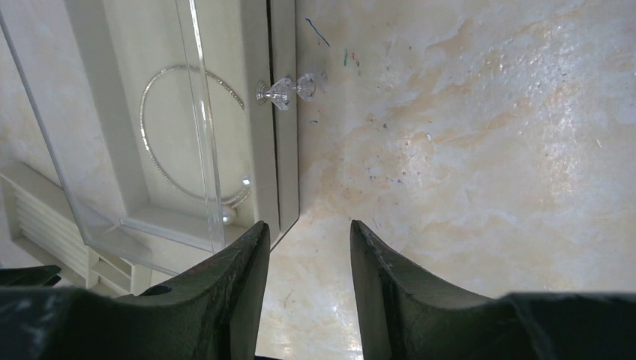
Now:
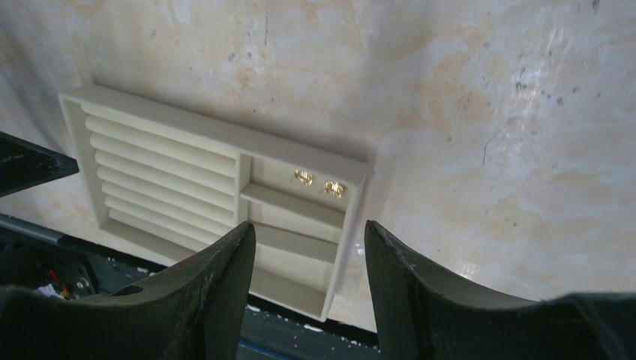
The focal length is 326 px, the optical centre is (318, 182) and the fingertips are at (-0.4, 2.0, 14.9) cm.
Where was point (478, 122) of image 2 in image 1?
[361, 204]
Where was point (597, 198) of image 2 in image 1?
[459, 236]
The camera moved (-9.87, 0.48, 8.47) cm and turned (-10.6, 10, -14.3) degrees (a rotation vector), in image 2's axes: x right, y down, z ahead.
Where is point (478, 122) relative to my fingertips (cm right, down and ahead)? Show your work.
Same point in image 1: (361, 204)
Lens distortion: small
Without the rotation = (361, 204) rotated by (10.6, -10, 14.3) degrees = (305, 147)
Disparity in x = 305 − 478 = -173 px
Pixels from centre = 305 − 318 = -13 px
Depth = (focal length × move right − pixels from centre × move ahead) ÷ disparity = (326 × (-9.87) − (-13) × 8.47) ÷ (-173) = (-3217.62 − (-110.11)) ÷ (-173) = -3107.51 ÷ (-173) = 18.0 cm
Right of the camera = (x − centre x) × depth ÷ focal length = (478 − 318) × 18.0 ÷ 326 = 8.8 cm
Down from the camera = (y − centre y) × depth ÷ focal length = (122 − 182) × 18.0 ÷ 326 = -3.3 cm
From the fingertips = (right, down, depth) − fingertips = (8.8, -3.3, 18.0) − (-0.4, 2.0, 14.9) = (9.2, -5.3, 3.1) cm
Between the fingers? no
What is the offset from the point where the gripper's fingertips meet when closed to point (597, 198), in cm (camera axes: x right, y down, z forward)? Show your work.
Same point in image 1: (459, 236)
Lens distortion: small
Without the rotation = (459, 236) rotated by (10.6, -10, 14.3) degrees = (385, 198)
Disparity in x = 385 − 597 = -212 px
Pixels from centre = 385 − 318 = 67 px
Depth = (focal length × move right − pixels from centre × move ahead) ÷ disparity = (326 × (-9.87) − 67 × 8.47) ÷ (-212) = (-3217.62 − 567.49) ÷ (-212) = -3785.11 ÷ (-212) = 17.9 cm
Right of the camera ≈ 15.6 cm
Down from the camera ≈ 0.9 cm
From the fingertips = (right, down, depth) − fingertips = (15.6, 0.9, 17.9) − (-0.4, 2.0, 14.9) = (16.0, -1.1, 3.0) cm
Between the fingers? no
